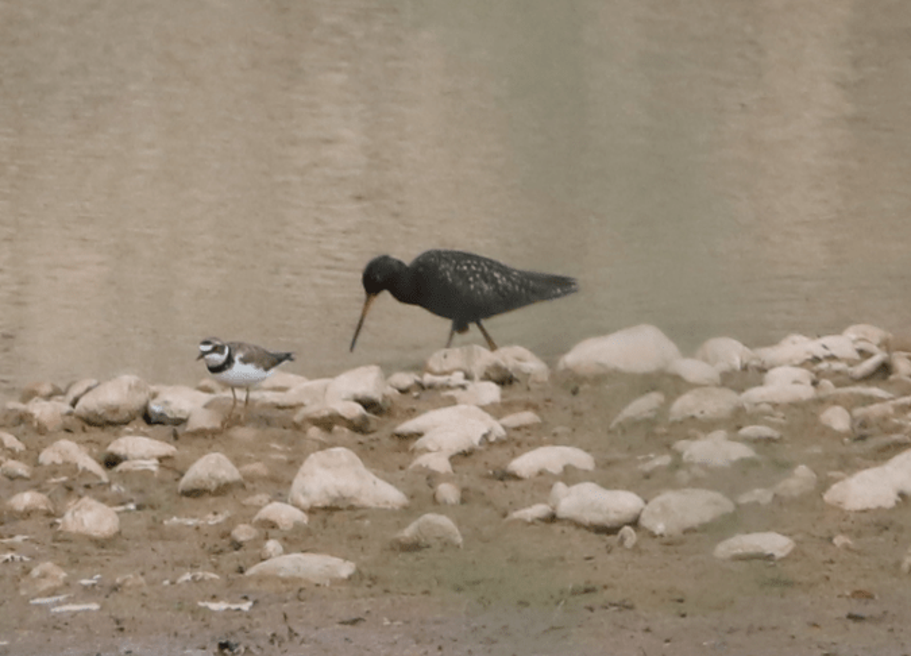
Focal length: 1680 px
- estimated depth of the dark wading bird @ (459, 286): 274.3 cm
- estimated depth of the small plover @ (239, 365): 241.4 cm
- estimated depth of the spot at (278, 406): 256.7 cm
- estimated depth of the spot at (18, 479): 208.4 cm
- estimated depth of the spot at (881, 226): 109.7 cm
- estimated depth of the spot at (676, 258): 98.6 cm
